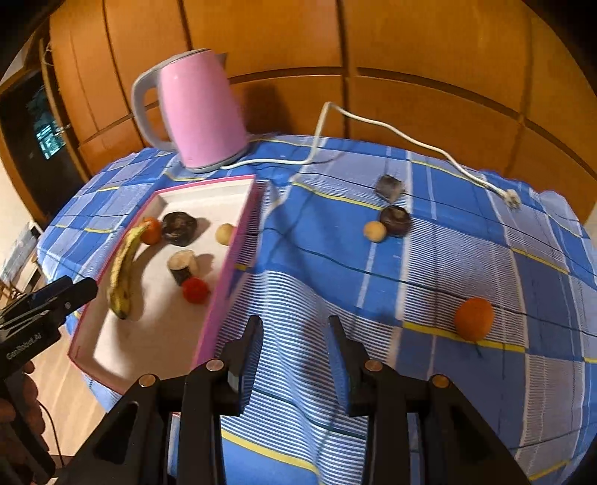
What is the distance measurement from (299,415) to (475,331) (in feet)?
0.538

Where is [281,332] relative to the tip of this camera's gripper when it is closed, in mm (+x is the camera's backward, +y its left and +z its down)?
(-45, 11, 20)

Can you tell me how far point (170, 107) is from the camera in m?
0.298

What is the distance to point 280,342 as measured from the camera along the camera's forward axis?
172 millimetres

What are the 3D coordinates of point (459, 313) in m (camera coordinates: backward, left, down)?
(-0.165, -0.151, 0.048)

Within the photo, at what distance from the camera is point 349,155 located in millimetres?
383

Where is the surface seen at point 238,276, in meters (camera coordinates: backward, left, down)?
(-0.235, 0.058, 0.017)

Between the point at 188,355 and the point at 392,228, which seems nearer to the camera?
the point at 188,355

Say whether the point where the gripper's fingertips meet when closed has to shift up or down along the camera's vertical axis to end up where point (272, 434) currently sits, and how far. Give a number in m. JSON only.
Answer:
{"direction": "down", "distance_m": 0.094}

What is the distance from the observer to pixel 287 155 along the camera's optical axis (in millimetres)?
397

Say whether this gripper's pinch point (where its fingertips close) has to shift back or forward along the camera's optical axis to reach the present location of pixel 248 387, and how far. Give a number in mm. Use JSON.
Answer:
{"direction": "back", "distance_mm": 53}

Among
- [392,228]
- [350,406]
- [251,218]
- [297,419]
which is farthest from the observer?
[251,218]

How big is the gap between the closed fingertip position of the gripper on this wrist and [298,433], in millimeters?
92

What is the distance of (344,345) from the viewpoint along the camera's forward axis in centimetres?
9.0

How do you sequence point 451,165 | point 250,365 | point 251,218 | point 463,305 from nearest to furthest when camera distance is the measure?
point 250,365 → point 463,305 → point 251,218 → point 451,165

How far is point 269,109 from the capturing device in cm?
45.2

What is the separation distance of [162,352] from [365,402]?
19.7cm

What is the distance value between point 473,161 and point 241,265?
507 mm

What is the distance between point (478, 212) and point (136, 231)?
1.612ft

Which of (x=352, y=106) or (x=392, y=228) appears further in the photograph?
(x=352, y=106)

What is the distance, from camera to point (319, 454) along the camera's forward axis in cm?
10.8

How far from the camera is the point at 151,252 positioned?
274mm

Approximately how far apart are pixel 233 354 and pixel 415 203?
1.011 ft

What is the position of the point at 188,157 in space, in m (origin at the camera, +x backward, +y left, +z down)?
(-0.380, 0.204, -0.200)

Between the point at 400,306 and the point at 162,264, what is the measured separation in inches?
10.85

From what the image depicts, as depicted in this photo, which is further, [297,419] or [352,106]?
[352,106]

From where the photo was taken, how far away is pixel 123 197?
16.80 inches
